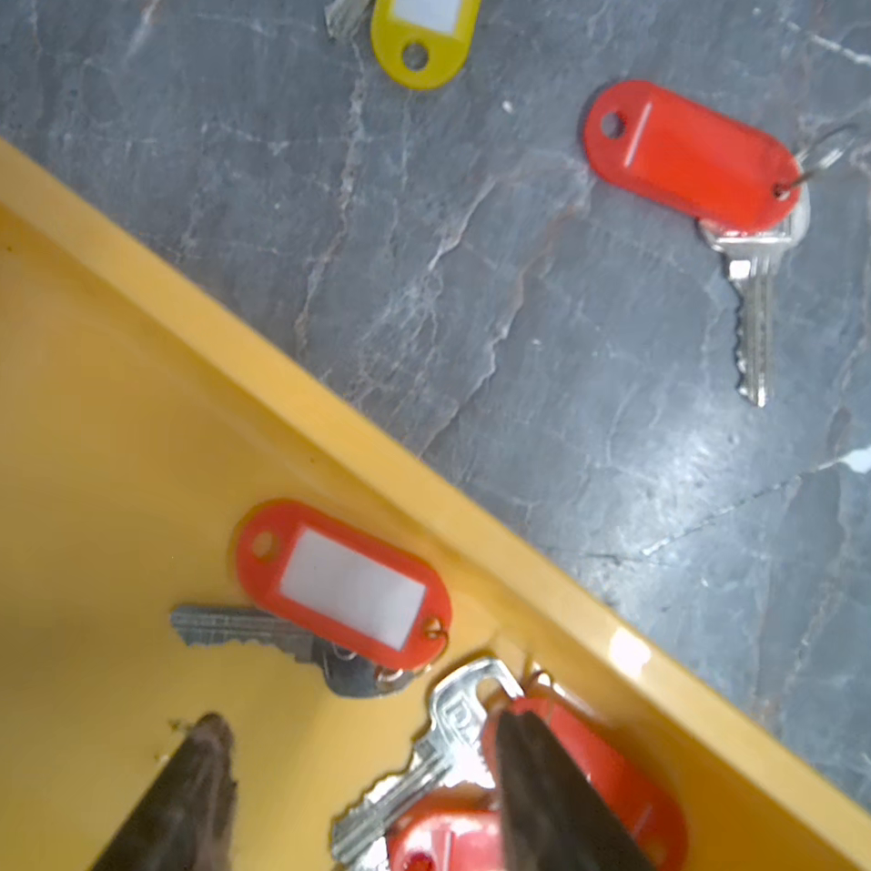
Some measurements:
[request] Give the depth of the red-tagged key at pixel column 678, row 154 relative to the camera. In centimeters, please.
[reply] Somewhere near 13.5 cm.
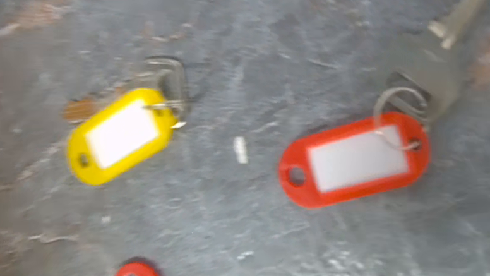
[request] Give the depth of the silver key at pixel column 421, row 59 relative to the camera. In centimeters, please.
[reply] Somewhere near 12.9 cm.
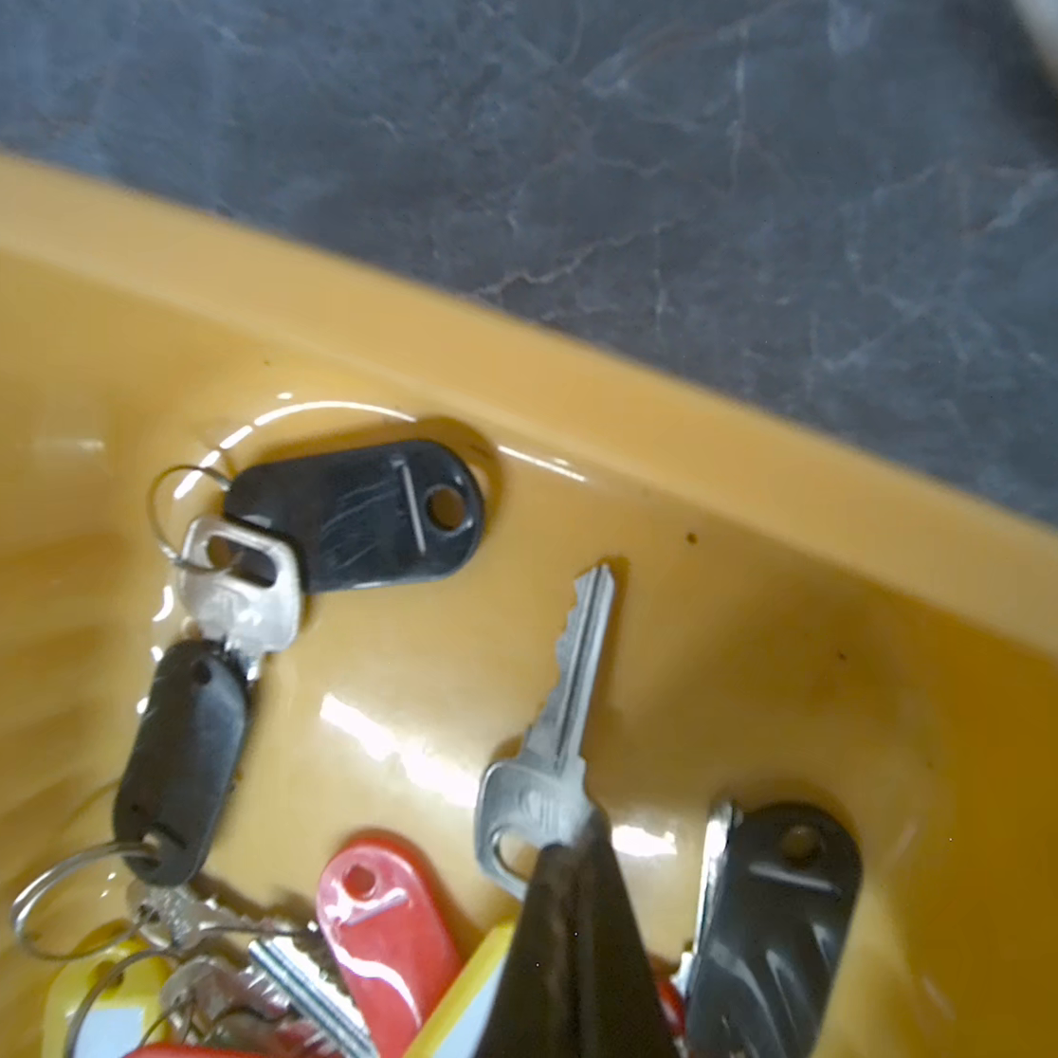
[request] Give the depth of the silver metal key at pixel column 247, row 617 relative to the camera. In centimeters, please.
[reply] Somewhere near 11.2 cm.
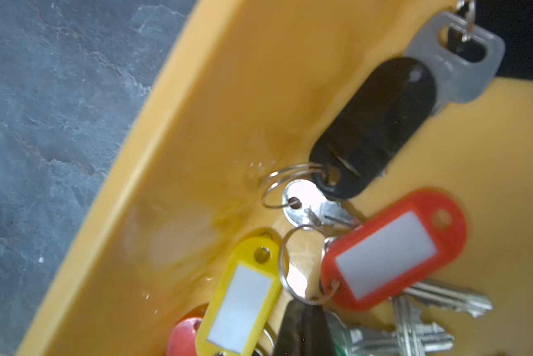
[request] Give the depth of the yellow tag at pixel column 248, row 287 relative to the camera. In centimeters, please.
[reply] Somewhere near 10.3 cm.
